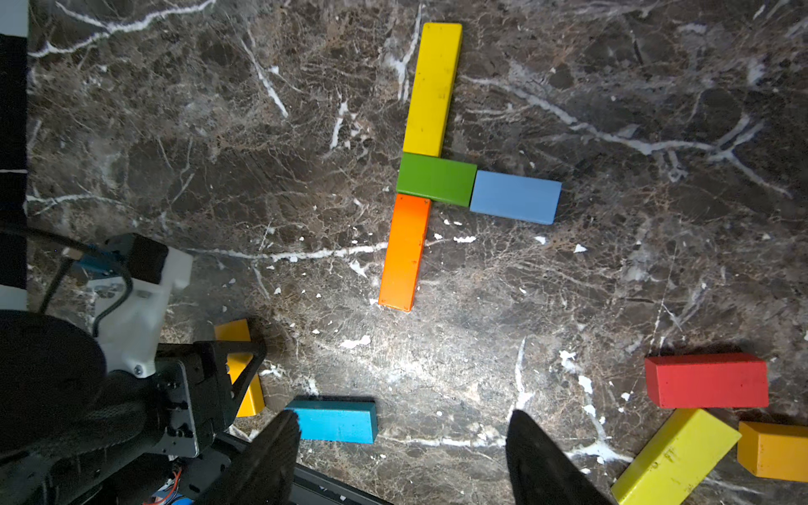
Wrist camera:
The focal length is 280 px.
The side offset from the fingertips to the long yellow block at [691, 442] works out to 20.4 cm right.
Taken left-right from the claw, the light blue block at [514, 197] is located 8.3 cm right.
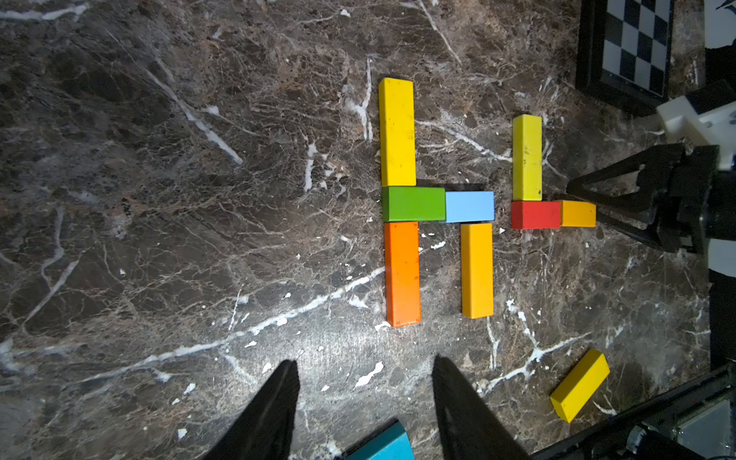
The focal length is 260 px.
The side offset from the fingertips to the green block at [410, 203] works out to 4.4 cm right.
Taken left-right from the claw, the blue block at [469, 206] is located 10.8 cm right.
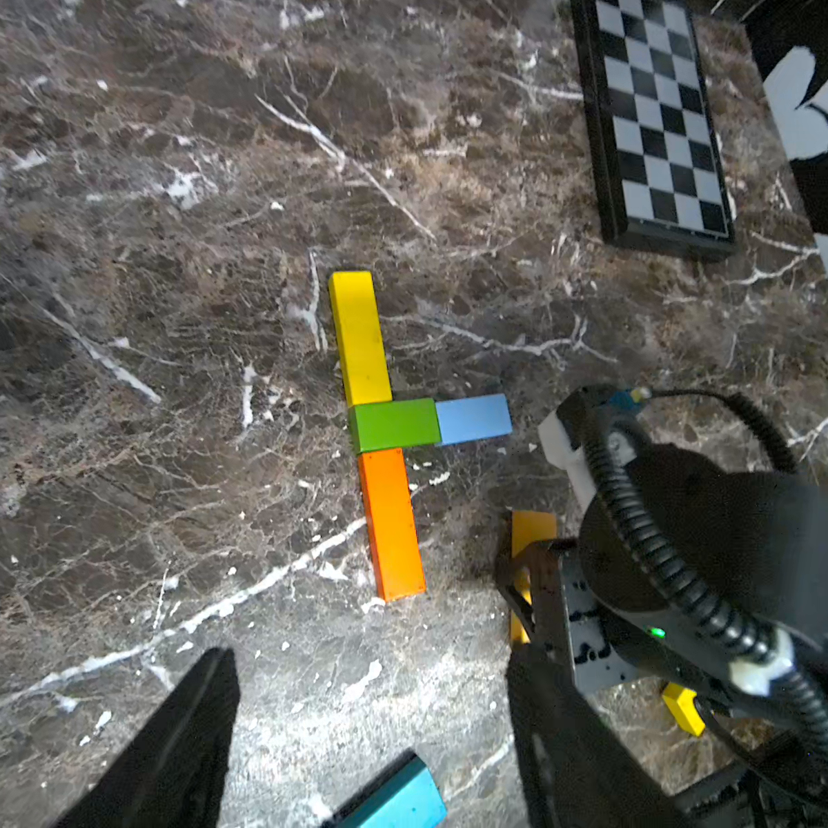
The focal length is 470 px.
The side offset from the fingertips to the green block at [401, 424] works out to 2.5 cm right.
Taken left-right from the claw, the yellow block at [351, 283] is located 1.0 cm left.
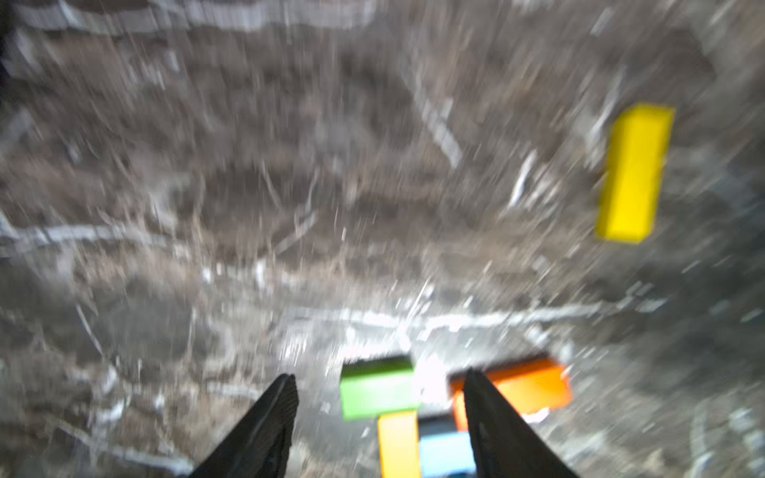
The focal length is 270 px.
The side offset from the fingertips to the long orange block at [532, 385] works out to 12.1 cm right.
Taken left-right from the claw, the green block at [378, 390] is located 0.2 cm right.
